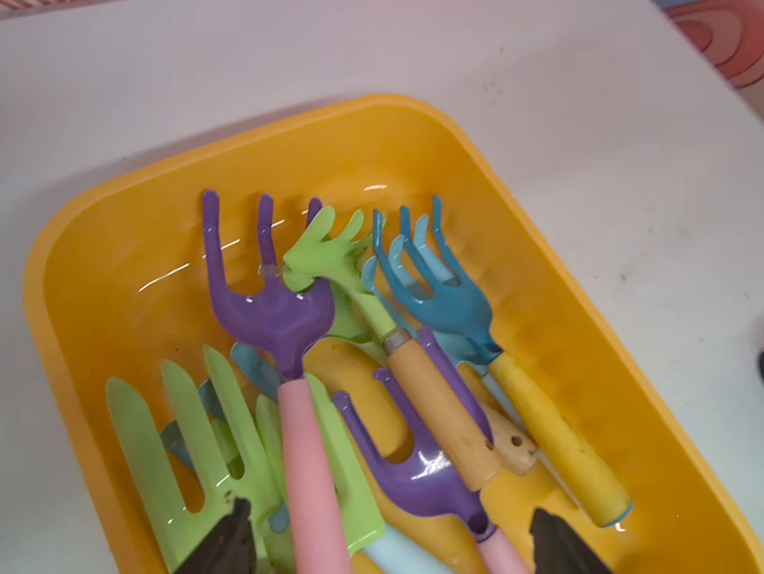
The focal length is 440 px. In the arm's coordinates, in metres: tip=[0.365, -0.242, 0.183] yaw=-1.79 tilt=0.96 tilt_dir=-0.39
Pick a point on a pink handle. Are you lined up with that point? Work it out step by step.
Pink handle: at (322, 559)
Going straight down, the gripper lands at: (323, 536)
Offset right in the image ≈ 0.001 m
Offset up in the image ≈ -0.009 m
Image right, in the arm's axes = (cos(yaw), sin(yaw)) = (cos(-1.79), sin(-1.79)) = (-0.217, -0.976)
Image up, in the arm's axes = (-sin(yaw), cos(yaw)) = (0.976, -0.217)
Move = offset right × image right + offset up × image up = 0.001 × (-0.217, -0.976) + (-0.009) × (0.976, -0.217) = (-0.009, 0.001) m
New position = tip + move = (0.365, -0.242) + (-0.009, 0.001) = (0.356, -0.241) m
Distance to move = √((-0.009)² + 0.001²) = 0.009 m
Lined up (within 0.02 m)? 0.009 < 0.02, so yes
